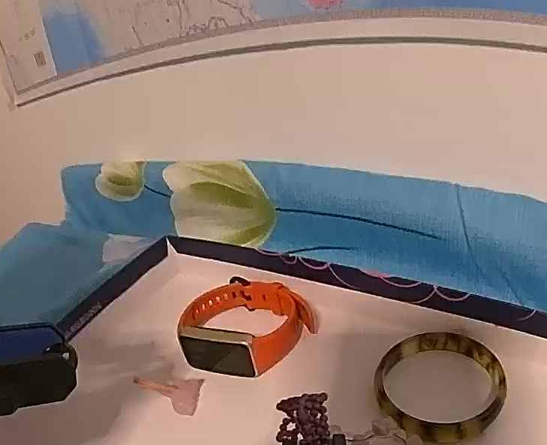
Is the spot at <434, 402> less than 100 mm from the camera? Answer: No.
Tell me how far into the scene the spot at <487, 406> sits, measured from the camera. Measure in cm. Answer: 17.3
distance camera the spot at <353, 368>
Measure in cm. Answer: 21.2
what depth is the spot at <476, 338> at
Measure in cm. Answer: 20.3
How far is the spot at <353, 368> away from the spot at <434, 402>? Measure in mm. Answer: 45
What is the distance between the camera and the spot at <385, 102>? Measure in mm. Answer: 287
